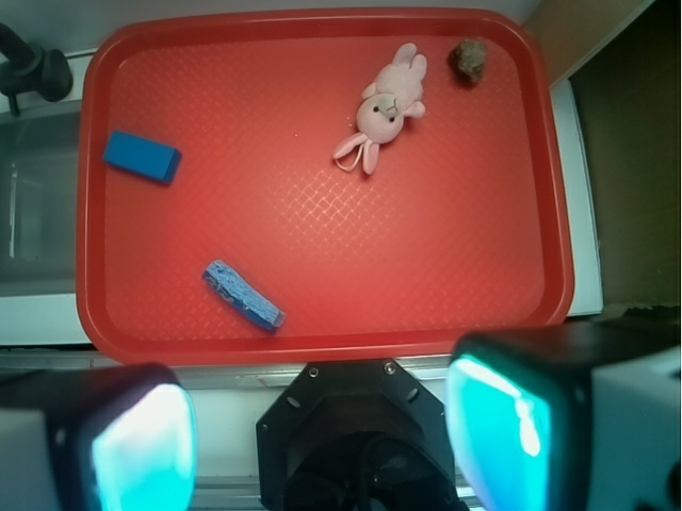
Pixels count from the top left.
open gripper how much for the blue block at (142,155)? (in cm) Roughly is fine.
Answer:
3 centimeters
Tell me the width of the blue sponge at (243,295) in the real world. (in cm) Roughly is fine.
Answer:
2 centimeters
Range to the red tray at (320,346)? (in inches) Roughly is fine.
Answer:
11 inches
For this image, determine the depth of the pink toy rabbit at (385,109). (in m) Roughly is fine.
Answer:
0.27 meters
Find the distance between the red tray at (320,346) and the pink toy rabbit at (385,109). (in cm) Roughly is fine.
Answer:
19 centimeters
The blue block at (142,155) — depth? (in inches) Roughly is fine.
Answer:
11 inches
